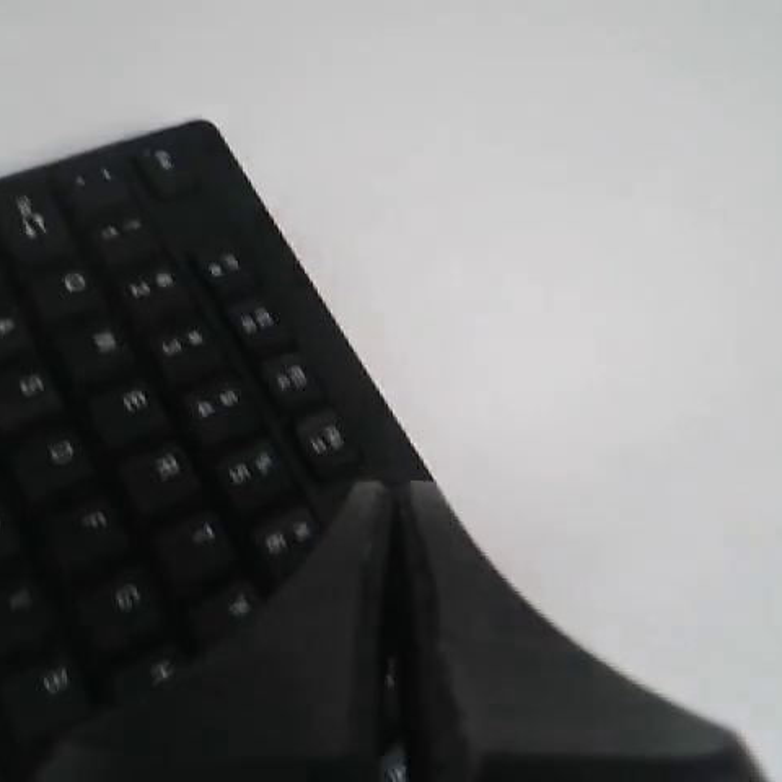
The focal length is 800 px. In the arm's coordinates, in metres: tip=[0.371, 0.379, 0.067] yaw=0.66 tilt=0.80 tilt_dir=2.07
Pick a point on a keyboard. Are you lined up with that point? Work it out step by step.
Keyboard: at (126, 416)
Where the gripper would land if lowered straight down: (322, 639)
Gap right in the picture ≈ -0.051 m
Gap up in the picture ≈ 0.046 m
Picture right, in the arm's axes = (cos(yaw), sin(yaw)) = (cos(0.66), sin(0.66)) = (0.790, 0.613)
Picture up, in the arm's axes = (-sin(yaw), cos(yaw)) = (-0.613, 0.790)
Move = gap right × picture right + gap up × picture up = -0.051 × (0.790, 0.613) + 0.046 × (-0.613, 0.790) = (-0.068, 0.005) m
New position = tip + move = (0.371, 0.379) + (-0.068, 0.005) = (0.303, 0.384) m
Length of the move = √((-0.068)² + 0.005²) = 0.068 m
Lined up (within 0.02 m)? 0.068 ≥ 0.02, so no
